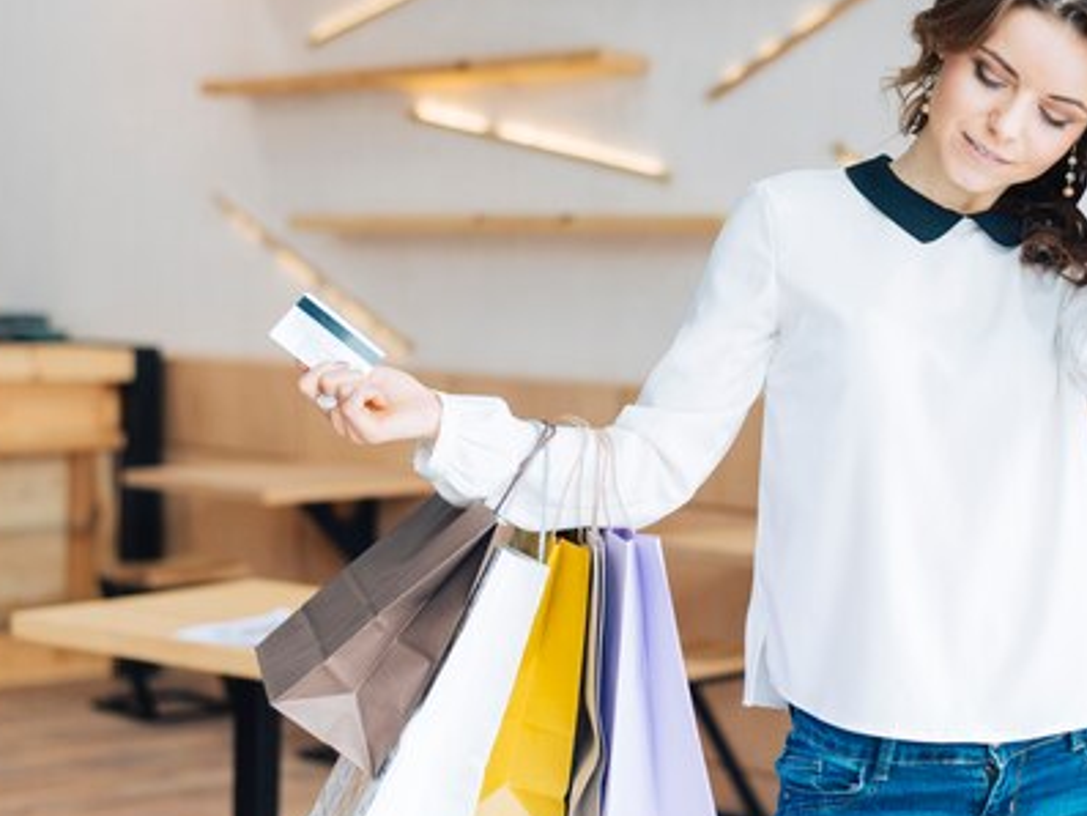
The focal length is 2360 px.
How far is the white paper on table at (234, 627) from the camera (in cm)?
335.4
